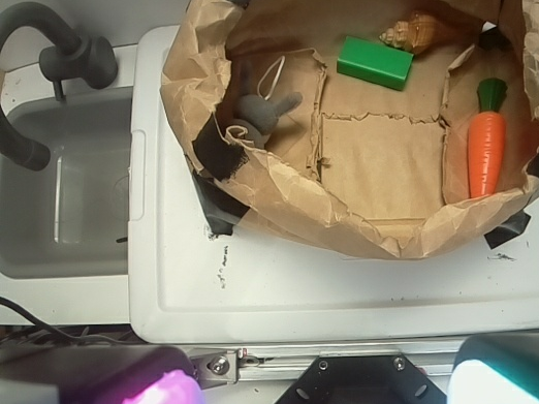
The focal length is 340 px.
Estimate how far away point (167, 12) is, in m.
0.304
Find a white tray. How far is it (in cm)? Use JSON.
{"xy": [246, 287], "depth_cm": 28.5}
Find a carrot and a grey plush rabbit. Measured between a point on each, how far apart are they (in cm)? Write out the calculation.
Carrot: pixel (487, 128), depth ≈ 27.2 cm
Grey plush rabbit: pixel (258, 115), depth ≈ 26.2 cm
Offset in the image plane ≈ 18.5 cm
Depth offset = 27.2 − 26.2 = 1.0 cm
Straight-line distance = √(offset in the image plane² + depth offset²) = √(18.5² + 1.0²) = 18.5 cm
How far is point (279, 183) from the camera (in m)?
0.178
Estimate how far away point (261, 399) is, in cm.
28.0
